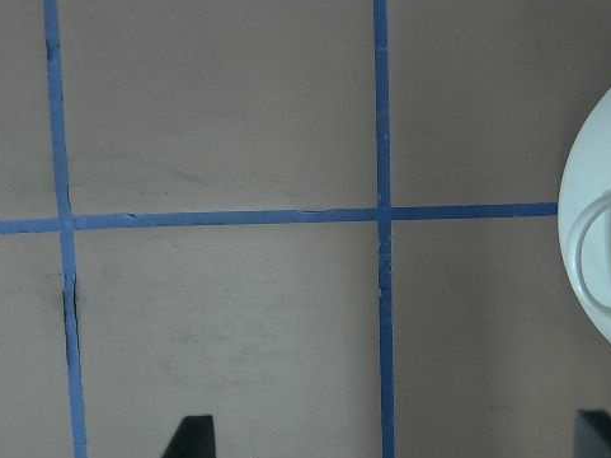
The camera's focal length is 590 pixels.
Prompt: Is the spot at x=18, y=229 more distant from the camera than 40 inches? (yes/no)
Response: No

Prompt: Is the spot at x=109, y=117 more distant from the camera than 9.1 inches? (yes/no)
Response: Yes

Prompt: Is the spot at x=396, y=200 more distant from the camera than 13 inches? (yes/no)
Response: Yes

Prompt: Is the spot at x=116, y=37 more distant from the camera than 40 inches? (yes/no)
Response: No

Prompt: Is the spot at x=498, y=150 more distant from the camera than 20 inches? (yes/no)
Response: No

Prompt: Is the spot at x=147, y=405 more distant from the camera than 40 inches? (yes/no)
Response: No

